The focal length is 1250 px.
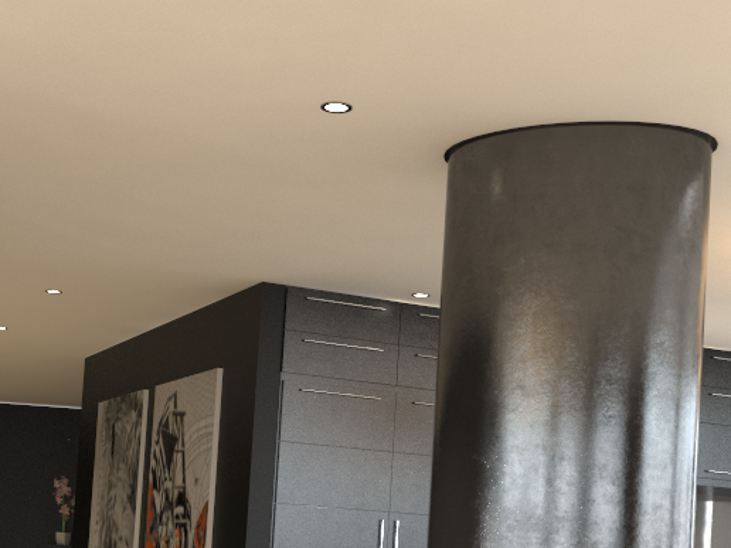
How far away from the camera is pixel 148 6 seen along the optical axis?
352cm

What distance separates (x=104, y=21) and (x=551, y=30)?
4.05 ft

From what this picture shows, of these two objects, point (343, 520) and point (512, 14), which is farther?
point (343, 520)

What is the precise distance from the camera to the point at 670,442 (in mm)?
4104

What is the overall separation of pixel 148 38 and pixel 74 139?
1030mm

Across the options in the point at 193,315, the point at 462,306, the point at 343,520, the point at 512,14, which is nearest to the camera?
the point at 512,14

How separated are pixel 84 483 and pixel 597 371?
6.47m

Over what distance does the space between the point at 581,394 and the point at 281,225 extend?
205 cm

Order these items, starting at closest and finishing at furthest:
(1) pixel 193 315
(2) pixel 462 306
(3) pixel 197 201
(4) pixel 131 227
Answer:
1. (2) pixel 462 306
2. (3) pixel 197 201
3. (4) pixel 131 227
4. (1) pixel 193 315

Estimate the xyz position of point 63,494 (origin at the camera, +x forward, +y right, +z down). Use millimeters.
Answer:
(13843, -3435, 2481)

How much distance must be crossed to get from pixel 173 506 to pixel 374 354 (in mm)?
1651

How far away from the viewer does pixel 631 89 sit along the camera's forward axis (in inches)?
158

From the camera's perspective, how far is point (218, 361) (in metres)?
7.34

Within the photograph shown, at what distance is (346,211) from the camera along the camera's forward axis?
5.47 meters

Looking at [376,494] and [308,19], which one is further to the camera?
[376,494]

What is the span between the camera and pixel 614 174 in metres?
4.25

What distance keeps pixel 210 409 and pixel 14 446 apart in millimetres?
7520

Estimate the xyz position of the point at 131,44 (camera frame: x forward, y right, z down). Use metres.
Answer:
(3.77, -0.69, -0.67)

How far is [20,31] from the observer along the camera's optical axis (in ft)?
12.2

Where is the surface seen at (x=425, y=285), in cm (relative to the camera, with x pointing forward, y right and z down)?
(684, 32, 7)

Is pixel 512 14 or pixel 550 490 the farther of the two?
pixel 550 490

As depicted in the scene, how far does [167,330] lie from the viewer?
8.28 m

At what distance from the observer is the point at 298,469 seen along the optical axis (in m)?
6.79
